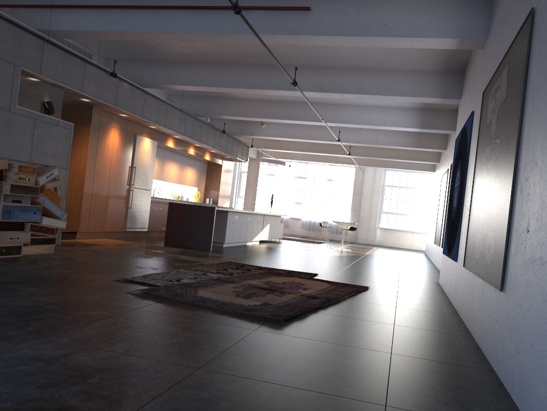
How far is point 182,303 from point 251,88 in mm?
6225

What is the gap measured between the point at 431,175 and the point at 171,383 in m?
21.9

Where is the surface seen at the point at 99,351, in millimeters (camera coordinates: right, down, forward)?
(-1202, 836, 2925)

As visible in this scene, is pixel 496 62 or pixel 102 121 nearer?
pixel 496 62

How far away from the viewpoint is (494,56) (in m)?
5.22

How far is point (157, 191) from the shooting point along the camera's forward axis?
13848mm

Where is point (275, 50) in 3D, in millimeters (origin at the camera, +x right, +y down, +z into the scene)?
(-332, -3057, 8765)

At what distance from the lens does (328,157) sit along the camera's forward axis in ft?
69.1

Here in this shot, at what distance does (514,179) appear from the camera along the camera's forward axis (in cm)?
354

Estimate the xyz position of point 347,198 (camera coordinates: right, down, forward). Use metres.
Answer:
(2.68, -0.87, 23.54)

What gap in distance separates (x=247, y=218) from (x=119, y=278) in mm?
7465

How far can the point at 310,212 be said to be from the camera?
78.3 feet

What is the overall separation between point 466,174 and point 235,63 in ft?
18.1

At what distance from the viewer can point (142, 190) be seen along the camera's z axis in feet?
37.8

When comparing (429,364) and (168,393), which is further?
(429,364)

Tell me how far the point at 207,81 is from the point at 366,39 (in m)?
4.55

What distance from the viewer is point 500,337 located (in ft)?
11.3

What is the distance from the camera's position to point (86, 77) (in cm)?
853

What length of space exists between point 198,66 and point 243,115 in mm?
2913

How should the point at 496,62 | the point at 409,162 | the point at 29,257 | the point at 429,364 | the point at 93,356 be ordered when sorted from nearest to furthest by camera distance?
the point at 93,356 → the point at 429,364 → the point at 496,62 → the point at 29,257 → the point at 409,162

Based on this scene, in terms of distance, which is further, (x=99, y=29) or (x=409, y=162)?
(x=409, y=162)

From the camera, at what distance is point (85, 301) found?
4238 millimetres

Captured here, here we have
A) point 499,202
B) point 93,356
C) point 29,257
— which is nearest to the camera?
point 93,356
